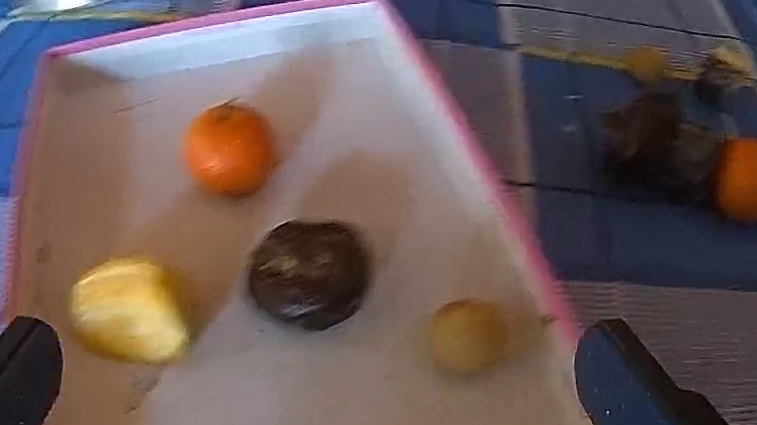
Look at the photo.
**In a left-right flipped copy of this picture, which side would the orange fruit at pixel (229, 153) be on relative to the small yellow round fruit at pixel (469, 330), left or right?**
right

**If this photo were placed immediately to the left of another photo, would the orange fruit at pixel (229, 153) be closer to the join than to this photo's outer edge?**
no

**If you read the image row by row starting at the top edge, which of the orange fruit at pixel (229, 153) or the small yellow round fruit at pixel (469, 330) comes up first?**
the orange fruit

